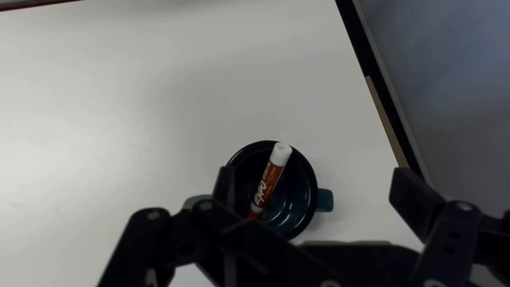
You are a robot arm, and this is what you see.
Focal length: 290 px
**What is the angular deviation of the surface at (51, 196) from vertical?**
roughly 90 degrees

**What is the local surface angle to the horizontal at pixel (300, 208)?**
roughly 70 degrees

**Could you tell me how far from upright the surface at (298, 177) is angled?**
roughly 26 degrees

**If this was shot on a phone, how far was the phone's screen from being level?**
roughly 15 degrees

